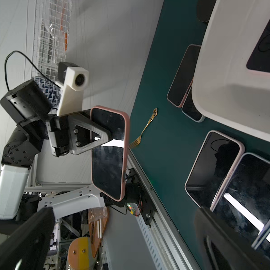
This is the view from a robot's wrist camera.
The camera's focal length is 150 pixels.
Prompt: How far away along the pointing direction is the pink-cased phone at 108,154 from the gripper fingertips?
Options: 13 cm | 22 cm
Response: 13 cm

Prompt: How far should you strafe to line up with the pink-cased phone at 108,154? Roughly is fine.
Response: Left 2 cm.

